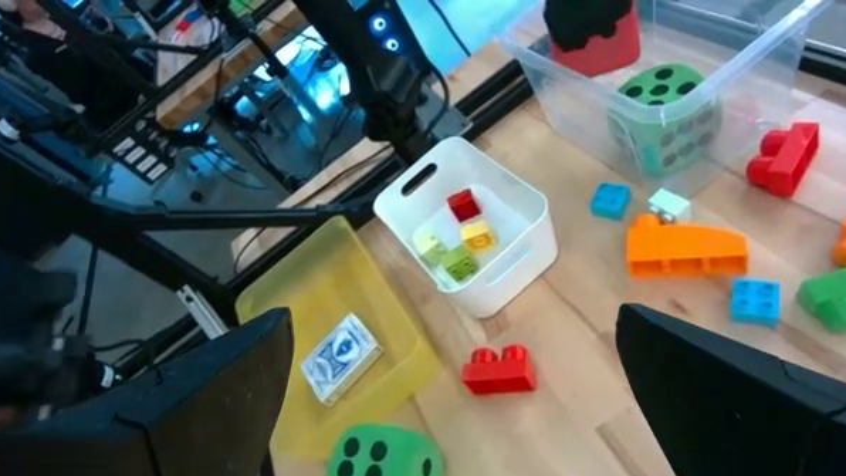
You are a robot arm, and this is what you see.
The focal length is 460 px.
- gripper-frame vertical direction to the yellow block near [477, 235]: down
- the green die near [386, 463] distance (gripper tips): 31.5 centimeters
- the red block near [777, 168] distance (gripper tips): 43.8 centimeters
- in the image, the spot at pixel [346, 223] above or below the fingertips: above
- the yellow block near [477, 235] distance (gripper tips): 42.5 centimeters
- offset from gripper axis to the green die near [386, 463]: left: 4.0 centimeters / down: 24.1 centimeters
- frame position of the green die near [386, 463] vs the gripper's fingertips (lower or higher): lower
